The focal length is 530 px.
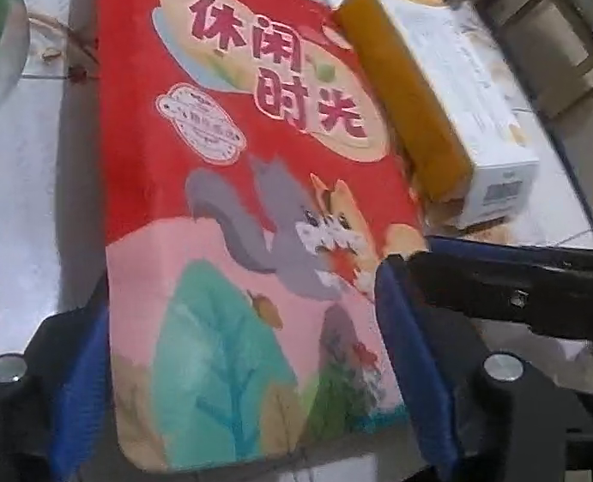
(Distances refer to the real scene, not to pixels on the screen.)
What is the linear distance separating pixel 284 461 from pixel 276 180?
0.271 feet

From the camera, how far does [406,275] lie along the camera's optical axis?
11.5 cm

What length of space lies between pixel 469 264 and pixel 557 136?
5.406 ft

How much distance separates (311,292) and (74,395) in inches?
2.97

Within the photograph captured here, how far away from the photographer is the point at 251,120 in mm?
158

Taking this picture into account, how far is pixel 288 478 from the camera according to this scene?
143 mm

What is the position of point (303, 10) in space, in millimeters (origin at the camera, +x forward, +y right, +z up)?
(222, 4, 103)

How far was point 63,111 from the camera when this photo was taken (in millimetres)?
147

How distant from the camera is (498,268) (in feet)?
0.485

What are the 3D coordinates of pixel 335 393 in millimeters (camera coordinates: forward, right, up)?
(131, 10, -39)

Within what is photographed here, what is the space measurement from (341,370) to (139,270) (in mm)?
60

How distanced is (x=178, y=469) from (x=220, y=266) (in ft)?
0.156

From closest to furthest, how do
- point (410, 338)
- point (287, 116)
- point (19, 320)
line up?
point (410, 338), point (19, 320), point (287, 116)

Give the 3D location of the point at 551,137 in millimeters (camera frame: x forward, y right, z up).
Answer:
(1570, 844, 305)

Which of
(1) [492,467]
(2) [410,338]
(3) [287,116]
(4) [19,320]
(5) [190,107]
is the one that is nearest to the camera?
(1) [492,467]

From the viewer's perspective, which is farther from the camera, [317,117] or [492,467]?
[317,117]

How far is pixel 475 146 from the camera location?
0.215 metres

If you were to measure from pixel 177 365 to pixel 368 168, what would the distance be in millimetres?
119

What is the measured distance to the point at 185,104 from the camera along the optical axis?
14.0 centimetres

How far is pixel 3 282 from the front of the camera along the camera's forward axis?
0.391 ft

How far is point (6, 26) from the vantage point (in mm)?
97

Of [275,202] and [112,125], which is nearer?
[112,125]
